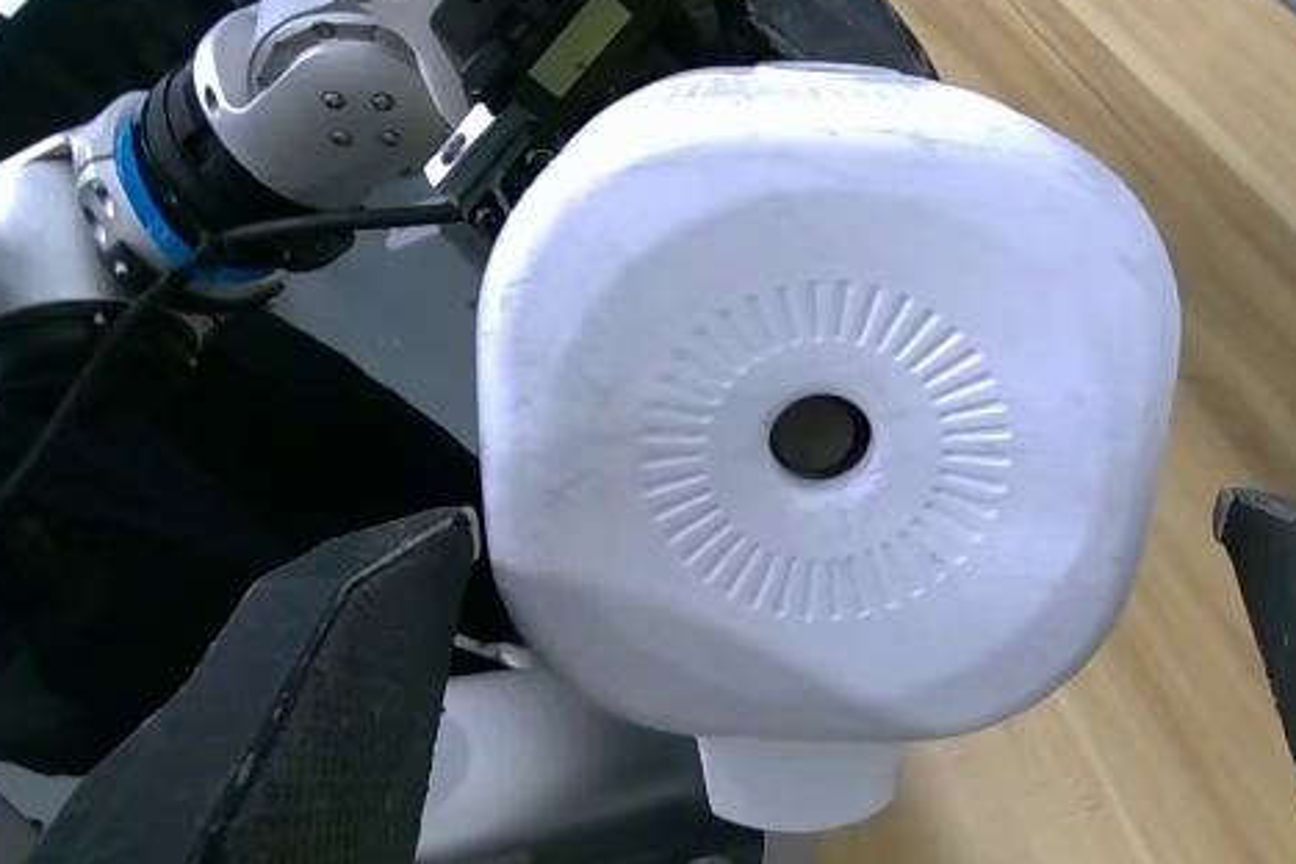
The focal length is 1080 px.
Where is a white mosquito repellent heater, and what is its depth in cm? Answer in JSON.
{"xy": [829, 328], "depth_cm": 8.8}
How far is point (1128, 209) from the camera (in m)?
0.093
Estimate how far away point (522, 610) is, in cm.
9.9
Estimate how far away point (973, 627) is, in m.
0.090
